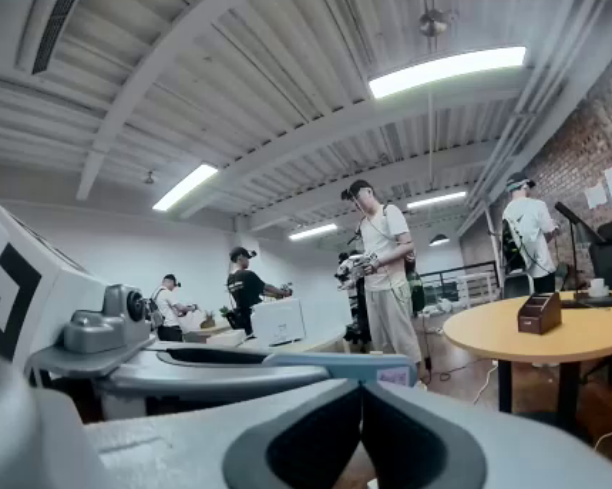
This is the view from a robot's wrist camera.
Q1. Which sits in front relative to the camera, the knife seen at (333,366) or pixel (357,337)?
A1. The knife seen at (333,366)

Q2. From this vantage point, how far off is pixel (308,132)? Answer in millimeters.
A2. 2479 millimeters

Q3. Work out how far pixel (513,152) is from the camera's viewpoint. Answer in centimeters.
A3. 233.2 centimeters

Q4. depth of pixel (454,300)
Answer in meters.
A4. 4.104 meters

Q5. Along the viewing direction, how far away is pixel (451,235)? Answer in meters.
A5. 4.452 meters

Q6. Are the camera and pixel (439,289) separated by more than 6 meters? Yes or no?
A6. No

